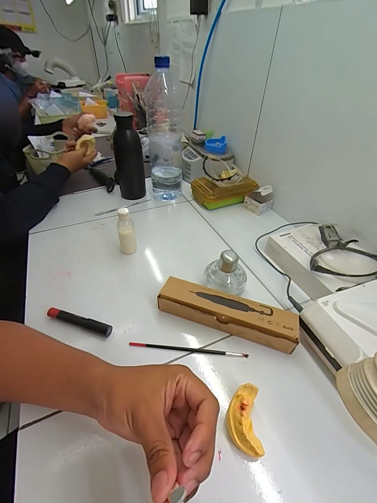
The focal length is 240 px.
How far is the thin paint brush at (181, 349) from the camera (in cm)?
35.2
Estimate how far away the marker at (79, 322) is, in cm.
37.4
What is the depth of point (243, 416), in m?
0.26
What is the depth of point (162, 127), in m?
0.58
